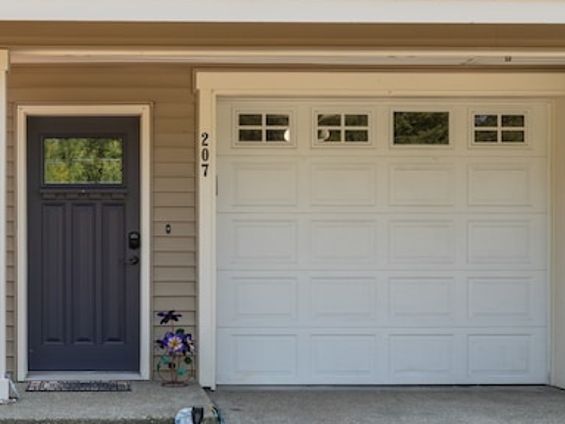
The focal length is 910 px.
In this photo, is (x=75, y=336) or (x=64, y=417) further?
(x=75, y=336)

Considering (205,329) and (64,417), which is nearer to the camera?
(64,417)

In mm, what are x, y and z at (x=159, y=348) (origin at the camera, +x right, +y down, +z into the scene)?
(-943, 1044, 6964)

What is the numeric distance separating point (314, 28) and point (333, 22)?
0.46 meters

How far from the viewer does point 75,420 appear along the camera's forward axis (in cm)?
561

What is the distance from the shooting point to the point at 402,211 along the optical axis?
7451mm

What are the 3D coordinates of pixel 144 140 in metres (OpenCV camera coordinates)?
(-1.06, -0.55, 6.99)

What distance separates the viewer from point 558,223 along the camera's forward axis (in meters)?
7.51

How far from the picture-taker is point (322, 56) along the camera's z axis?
6.76 metres

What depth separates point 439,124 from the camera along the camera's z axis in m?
7.50

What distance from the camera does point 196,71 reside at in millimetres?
6997

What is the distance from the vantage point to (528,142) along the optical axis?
757cm

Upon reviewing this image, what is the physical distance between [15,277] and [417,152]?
332cm

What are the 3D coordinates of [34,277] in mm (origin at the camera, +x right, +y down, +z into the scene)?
(-1921, 509, 6966)

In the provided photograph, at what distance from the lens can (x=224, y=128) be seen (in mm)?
7232

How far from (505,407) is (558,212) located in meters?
1.71

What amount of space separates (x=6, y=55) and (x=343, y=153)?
9.17 ft

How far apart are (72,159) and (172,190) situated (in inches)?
32.2

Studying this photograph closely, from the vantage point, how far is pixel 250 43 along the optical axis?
6.24m

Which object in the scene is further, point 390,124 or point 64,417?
point 390,124

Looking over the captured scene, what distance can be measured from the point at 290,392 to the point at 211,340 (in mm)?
746
